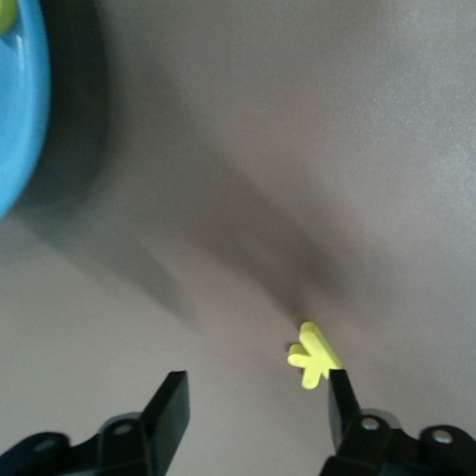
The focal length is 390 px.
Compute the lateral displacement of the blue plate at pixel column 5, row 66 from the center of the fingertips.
left 10.0 centimetres
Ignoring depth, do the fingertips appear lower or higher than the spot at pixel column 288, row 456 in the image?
higher
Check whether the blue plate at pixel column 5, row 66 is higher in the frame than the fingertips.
yes
